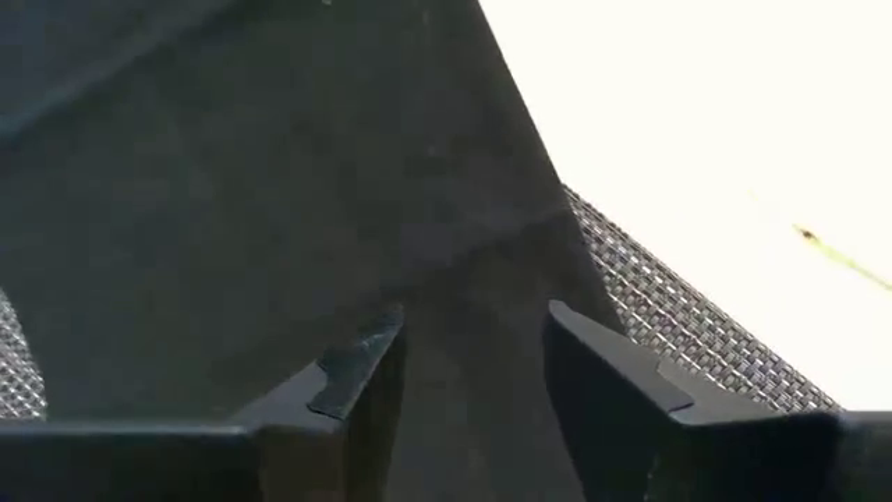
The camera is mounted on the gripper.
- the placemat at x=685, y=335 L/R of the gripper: Right.
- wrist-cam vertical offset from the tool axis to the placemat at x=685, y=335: Down: 0.026 meters.
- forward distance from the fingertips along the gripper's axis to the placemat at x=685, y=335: 0.039 meters.
